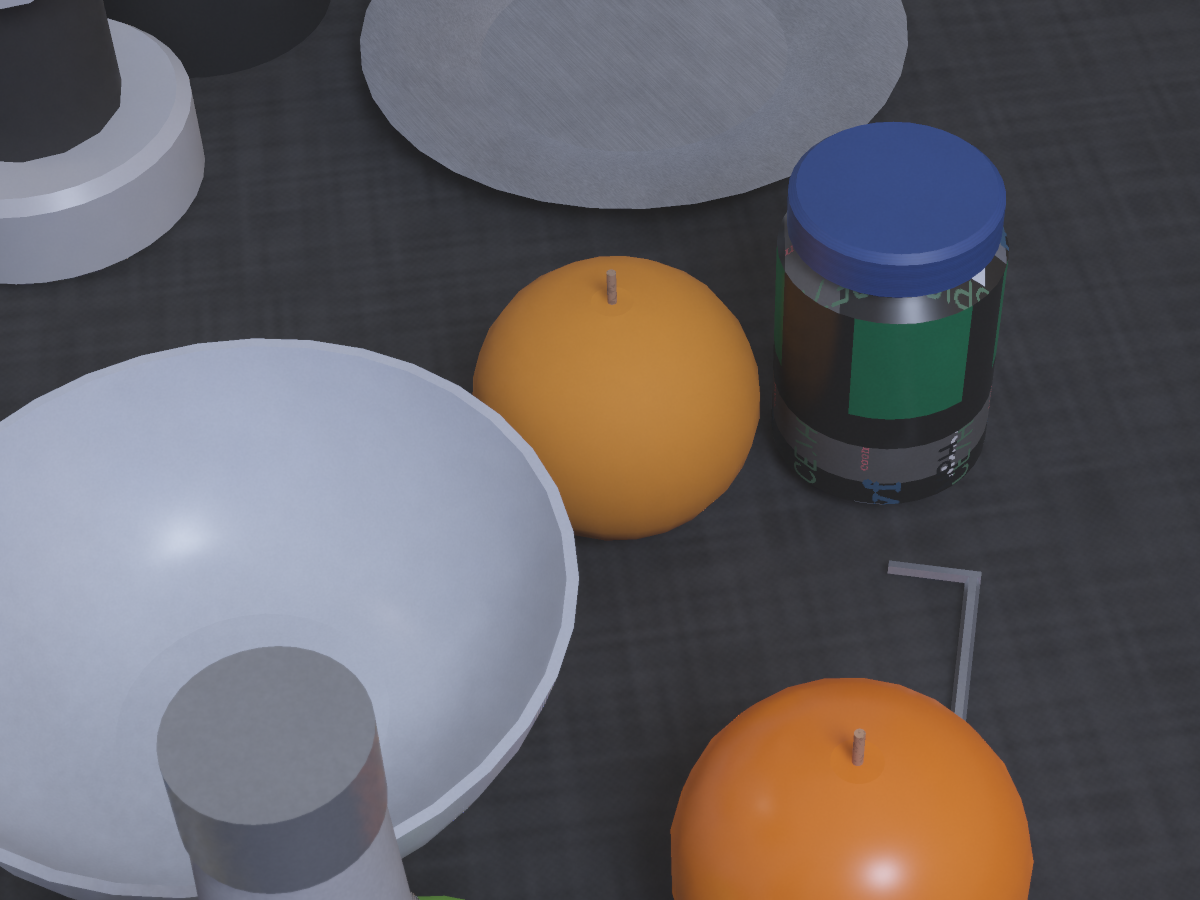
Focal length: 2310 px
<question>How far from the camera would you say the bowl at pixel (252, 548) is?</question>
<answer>63.1 cm.</answer>
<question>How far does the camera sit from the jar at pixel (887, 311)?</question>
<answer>59.0 cm.</answer>
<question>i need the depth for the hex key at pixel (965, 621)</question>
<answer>61.5 cm.</answer>
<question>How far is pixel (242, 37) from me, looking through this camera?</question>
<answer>78.3 cm.</answer>
